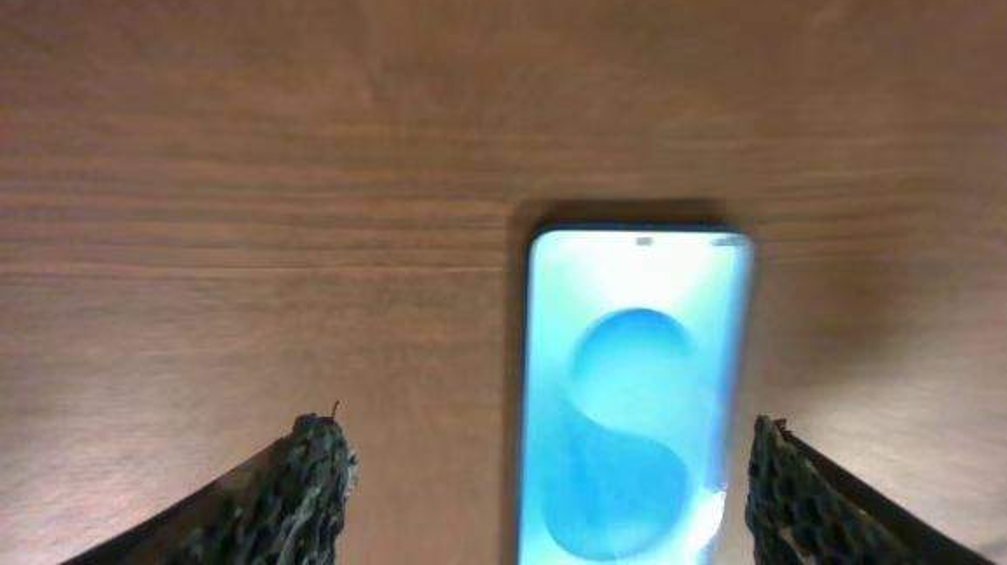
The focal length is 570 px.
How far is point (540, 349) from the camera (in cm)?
17.1
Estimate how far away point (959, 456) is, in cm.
22.8
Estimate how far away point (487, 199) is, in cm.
16.4
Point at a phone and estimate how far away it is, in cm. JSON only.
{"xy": [637, 286], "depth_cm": 16.9}
